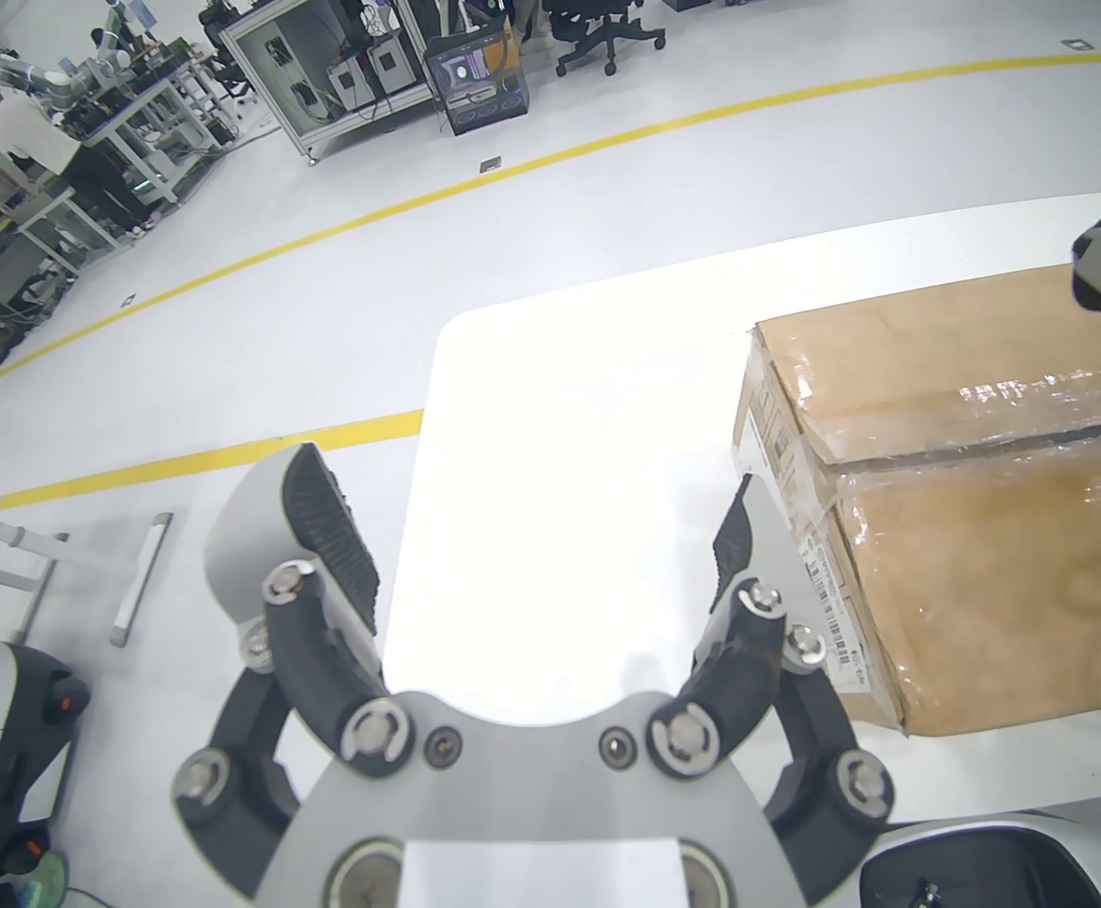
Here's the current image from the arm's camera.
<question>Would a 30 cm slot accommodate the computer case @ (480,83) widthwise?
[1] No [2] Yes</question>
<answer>1</answer>
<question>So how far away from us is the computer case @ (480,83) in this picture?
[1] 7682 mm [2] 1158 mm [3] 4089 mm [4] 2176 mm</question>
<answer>4</answer>
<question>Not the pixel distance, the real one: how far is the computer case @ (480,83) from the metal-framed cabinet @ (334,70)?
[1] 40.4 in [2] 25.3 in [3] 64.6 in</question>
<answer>1</answer>
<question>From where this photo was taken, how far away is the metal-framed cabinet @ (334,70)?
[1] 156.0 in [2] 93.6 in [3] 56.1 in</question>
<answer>2</answer>
